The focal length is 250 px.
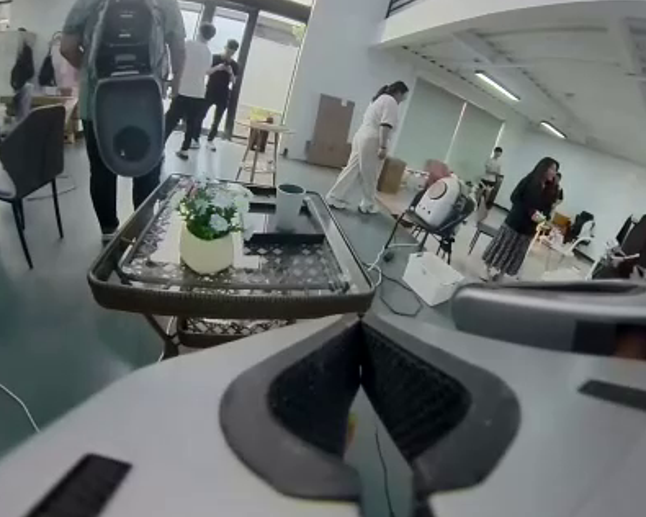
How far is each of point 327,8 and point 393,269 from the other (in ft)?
14.208

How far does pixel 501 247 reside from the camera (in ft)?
7.750

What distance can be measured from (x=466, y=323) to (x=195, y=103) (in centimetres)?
367.1

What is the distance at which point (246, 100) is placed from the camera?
146.63 inches

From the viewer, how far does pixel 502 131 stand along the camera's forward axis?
4.630m

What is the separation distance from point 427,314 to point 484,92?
18.755 feet

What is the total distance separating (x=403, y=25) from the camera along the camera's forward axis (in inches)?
96.42

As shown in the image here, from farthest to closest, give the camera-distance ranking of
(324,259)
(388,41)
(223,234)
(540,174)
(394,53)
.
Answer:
(394,53) > (388,41) > (540,174) > (324,259) > (223,234)

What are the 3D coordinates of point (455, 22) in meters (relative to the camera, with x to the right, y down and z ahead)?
(1.428, -2.523, 1.658)

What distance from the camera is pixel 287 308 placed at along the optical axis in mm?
537

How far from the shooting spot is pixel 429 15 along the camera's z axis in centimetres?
197.2

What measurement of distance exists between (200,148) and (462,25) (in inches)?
150.20

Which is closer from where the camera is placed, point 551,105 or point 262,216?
point 262,216

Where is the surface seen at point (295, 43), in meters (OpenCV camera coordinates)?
(-0.603, -3.720, 3.303)

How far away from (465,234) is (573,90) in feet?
10.010

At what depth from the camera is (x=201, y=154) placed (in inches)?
118.22

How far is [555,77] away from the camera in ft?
6.729

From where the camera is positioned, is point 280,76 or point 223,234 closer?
point 223,234

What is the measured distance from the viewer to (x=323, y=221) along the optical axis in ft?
2.782

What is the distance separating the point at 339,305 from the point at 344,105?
423.6 centimetres

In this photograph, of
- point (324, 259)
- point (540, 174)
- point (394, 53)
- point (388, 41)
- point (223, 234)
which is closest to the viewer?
point (223, 234)

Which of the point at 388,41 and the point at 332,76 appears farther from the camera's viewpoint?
the point at 332,76

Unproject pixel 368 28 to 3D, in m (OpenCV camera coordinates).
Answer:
(0.724, -3.976, 3.072)
